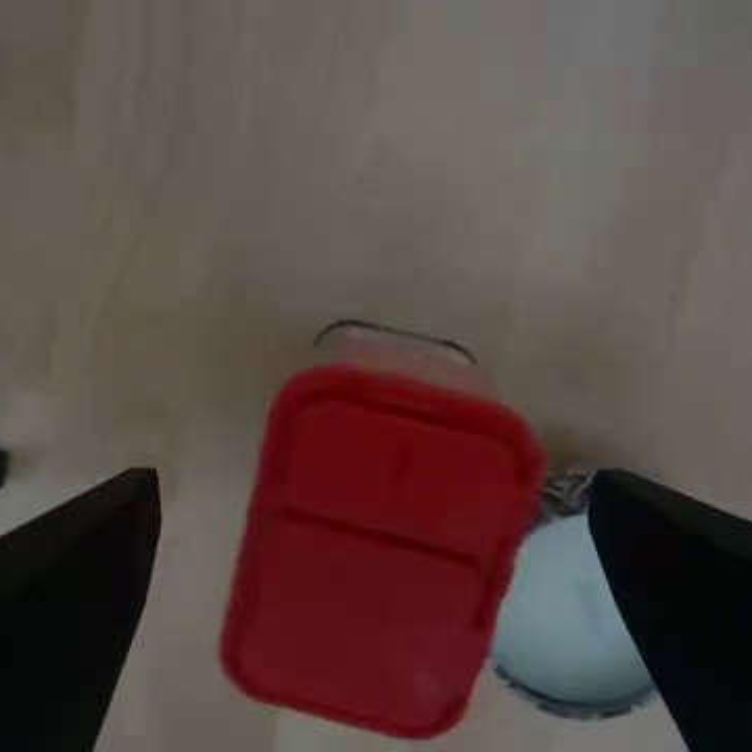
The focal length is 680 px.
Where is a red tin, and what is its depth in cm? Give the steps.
Pixel: (374, 554)
Edges: (251, 497), (512, 562)
Apparent span = √((512 - 251)² + (562 - 497)²) = 269 px
Actual span ≈ 4.5 cm
Distance = focal length × actual span / apparent span = 680 × 4.5 / 269 = 11.4 cm
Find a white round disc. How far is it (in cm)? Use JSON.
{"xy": [562, 625], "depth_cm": 16.9}
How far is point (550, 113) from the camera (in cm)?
17.5
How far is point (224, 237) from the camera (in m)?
0.189
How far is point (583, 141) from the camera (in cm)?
17.6
